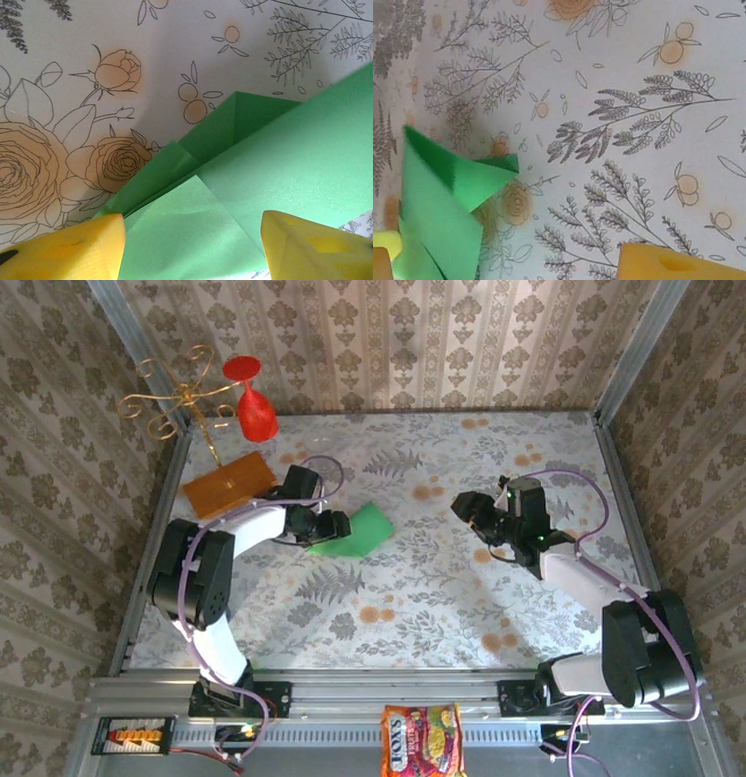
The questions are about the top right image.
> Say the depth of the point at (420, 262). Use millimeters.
I'd say 338 mm.
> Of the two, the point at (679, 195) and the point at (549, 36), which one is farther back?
The point at (549, 36) is further away.
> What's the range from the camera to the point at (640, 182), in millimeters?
It's about 225 mm away.
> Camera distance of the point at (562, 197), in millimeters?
261 mm, roughly.
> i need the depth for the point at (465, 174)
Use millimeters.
278 mm or so.
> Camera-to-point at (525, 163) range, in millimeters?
Depth: 283 mm.
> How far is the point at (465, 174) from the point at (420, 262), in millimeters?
Looks like 105 mm.
